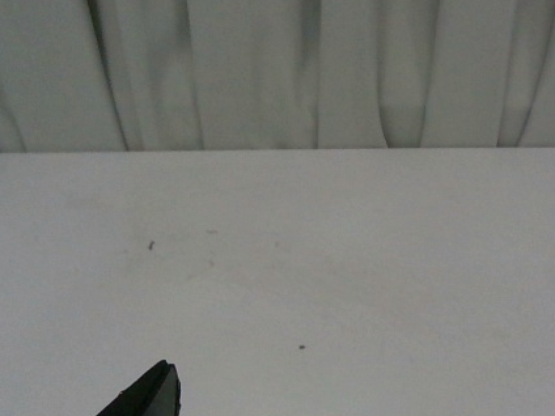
The camera sees the bare white table at (323, 283) at a depth of 475 millimeters.
Checking point (359, 228) against point (292, 111), the one with less depth is point (359, 228).
Point (538, 157) appears at a camera distance of 655 millimeters.
Looking at point (308, 376) and point (423, 115), the one further back is point (423, 115).
